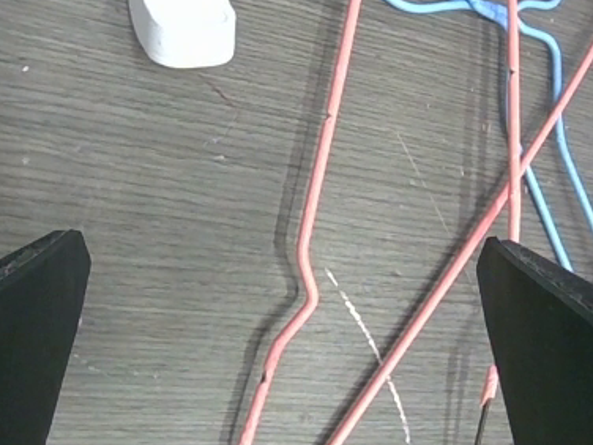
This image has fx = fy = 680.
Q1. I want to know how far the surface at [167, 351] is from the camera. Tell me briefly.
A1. The surface at [167, 351] has a depth from the camera of 24.1 centimeters.

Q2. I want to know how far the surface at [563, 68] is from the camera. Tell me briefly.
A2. The surface at [563, 68] has a depth from the camera of 30.5 centimeters.

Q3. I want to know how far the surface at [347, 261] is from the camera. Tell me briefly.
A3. The surface at [347, 261] has a depth from the camera of 26.7 centimeters.

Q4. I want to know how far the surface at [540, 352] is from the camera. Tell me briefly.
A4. The surface at [540, 352] has a depth from the camera of 11.4 centimeters.

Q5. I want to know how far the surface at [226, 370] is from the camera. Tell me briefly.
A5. The surface at [226, 370] has a depth from the camera of 24.9 centimeters.

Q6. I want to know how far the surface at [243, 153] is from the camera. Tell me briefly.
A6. The surface at [243, 153] has a depth from the camera of 24.9 centimeters.

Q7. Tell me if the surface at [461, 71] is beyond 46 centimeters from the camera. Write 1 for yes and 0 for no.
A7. 0

